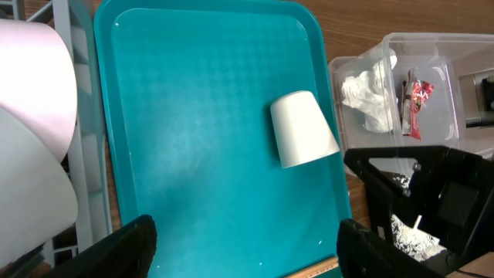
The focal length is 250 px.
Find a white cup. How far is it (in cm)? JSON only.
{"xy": [306, 142], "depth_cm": 30.3}
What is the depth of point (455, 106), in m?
0.50
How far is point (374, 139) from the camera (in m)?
0.41
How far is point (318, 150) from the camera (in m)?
0.30
